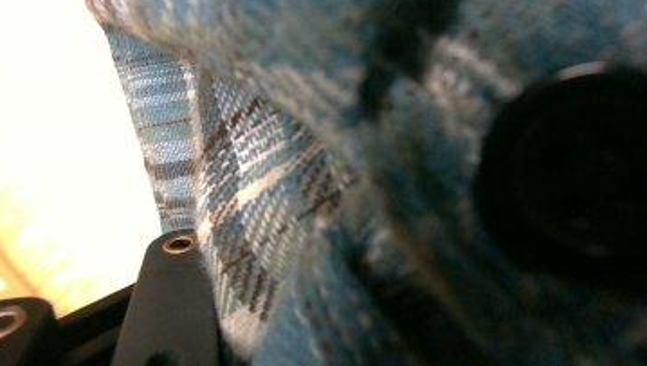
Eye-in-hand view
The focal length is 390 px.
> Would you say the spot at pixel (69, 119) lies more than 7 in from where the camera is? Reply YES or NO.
YES
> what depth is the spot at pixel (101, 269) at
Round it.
The depth is 8 in.
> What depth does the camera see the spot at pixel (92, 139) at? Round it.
Somewhere near 9 in.
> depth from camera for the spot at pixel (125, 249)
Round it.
The camera is 8 in from the spot at pixel (125, 249).
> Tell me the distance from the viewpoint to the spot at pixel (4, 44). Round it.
Depth: 10 in.
